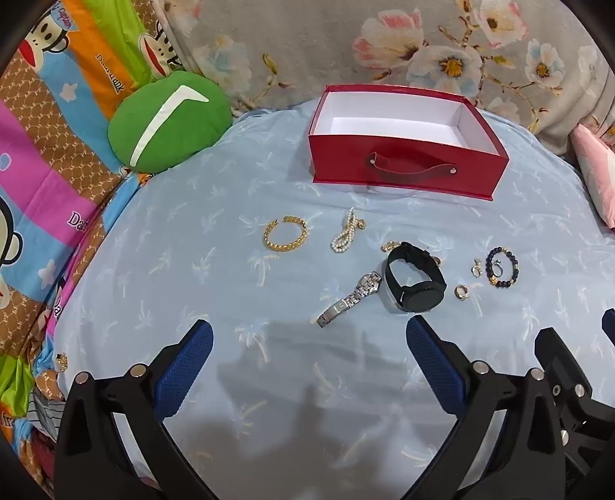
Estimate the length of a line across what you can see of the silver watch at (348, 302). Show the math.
Actual size ≈ 8.5 cm
Endpoints: (322, 327), (379, 274)
Size in the image = √((379 − 322)² + (327 − 274)²) = 78 px
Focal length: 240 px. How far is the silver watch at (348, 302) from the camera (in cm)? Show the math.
Distance from the camera = focal length × actual size ÷ size in the image = 240 × 8.5 ÷ 78 = 26.2 cm
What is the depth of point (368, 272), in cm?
27.2
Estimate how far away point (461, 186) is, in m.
0.32
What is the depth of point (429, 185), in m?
0.34
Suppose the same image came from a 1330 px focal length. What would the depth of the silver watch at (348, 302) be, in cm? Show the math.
Distance from the camera = focal length × actual size ÷ size in the image = 1330 × 8.5 ÷ 78 = 144.9 cm
